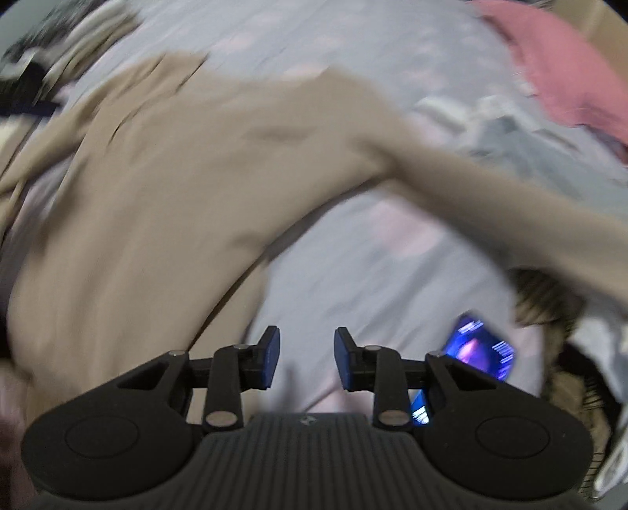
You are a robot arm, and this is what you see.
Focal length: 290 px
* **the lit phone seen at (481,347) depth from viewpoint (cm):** 20.7
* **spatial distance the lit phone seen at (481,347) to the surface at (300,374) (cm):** 14.9
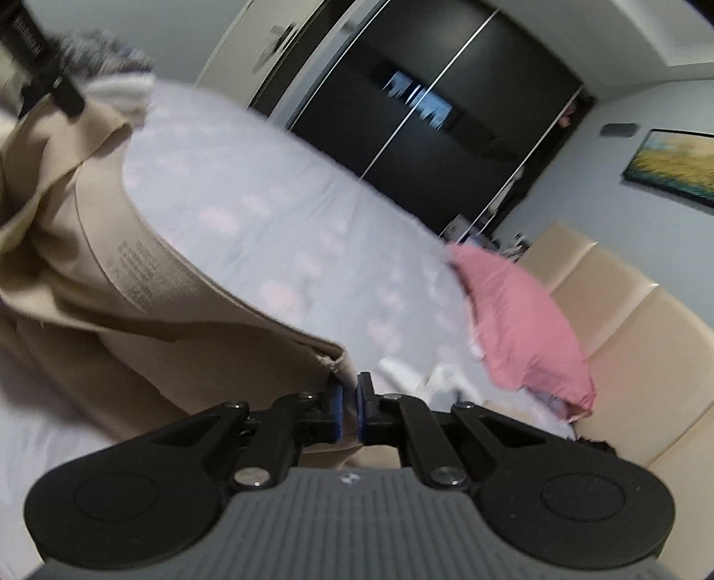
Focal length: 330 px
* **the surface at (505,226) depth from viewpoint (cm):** 245.3
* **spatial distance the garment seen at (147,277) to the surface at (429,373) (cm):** 50.4
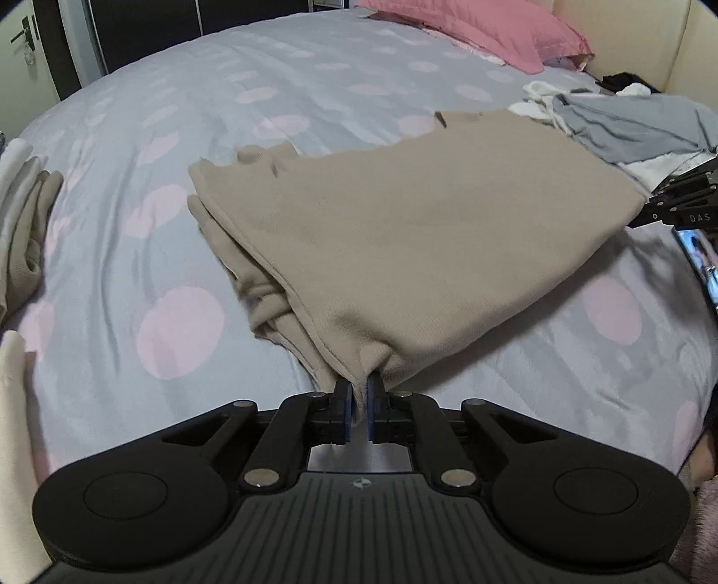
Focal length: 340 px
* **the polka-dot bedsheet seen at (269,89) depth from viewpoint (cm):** 46.5
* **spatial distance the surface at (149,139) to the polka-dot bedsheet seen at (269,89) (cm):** 21.4
